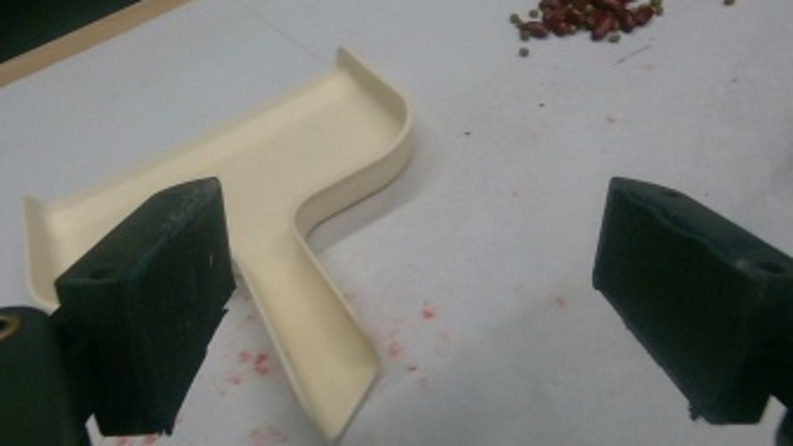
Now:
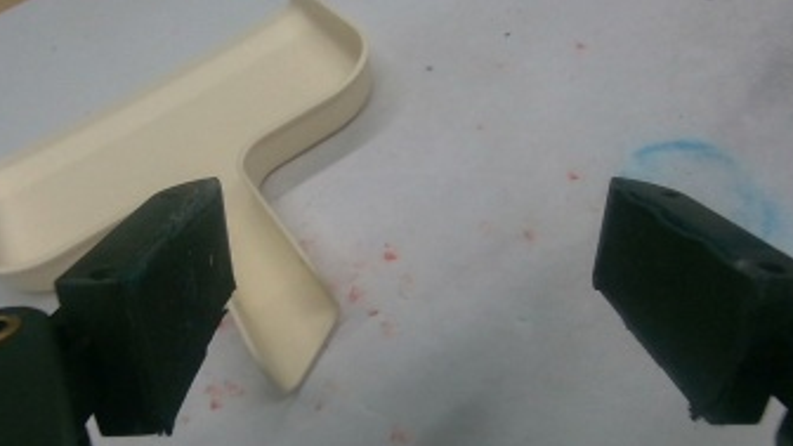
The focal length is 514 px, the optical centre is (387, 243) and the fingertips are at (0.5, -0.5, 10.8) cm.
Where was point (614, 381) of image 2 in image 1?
out of view
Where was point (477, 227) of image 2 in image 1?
[512, 291]
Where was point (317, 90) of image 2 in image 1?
[364, 150]
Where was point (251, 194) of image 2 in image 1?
[298, 245]
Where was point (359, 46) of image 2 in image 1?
[404, 109]
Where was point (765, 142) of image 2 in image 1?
[789, 223]
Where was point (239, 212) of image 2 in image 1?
[285, 261]
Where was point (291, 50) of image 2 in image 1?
[338, 110]
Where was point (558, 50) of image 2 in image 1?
[589, 123]
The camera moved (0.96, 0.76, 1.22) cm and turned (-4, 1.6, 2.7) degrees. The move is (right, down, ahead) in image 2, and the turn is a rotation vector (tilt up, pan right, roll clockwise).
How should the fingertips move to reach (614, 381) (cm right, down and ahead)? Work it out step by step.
Match in image 1: out of view, so can't triangulate
Depth ≈ 13.8 cm
Right of the camera = (x - centre x) · depth / focal length = (614 - 387) · 13.8 / 514 = 6.1 cm
Down from the camera = (y - centre y) · depth / focal length = (381 - 243) · 13.8 / 514 = 3.7 cm
From the fingertips = (right, down, depth) - fingertips = (6.1, 3.7, 13.8) - (0.5, -0.5, 10.8) = (5.6, 4.2, 3.0) cm
Is that point where the fingertips would close? no
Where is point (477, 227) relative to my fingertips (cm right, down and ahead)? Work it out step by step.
Match in image 1: (512, 291)
Lens distortion: small
Corrected for the turn = (512, 291) rotated by (4, -1.6, -2.7) degrees = (498, 249)
Parallax in y = 249 - 227 = 22 px
Pixels from centre = 249 - 243 = 6 px
Depth = (focal length · move down - pixels from centre · move ahead) / parallax = (514 · 0.76 - 6 · 1.22) / 22 = (390.64 - 7.32) / 22 = 383.32 / 22 = 17.4 cm
Right of the camera = (x - centre x) · depth / focal length = (477 - 387) · 17.4 / 514 = 3.0 cm
Down from the camera = (y - centre y) · depth / focal length = (227 - 243) · 17.4 / 514 = -0.5 cm
From the fingertips = (right, down, depth) - fingertips = (3.0, -0.5, 17.4) - (0.5, -0.5, 10.8) = (2.5, 0.0, 6.6) cm
Is that point where the fingertips would close? no
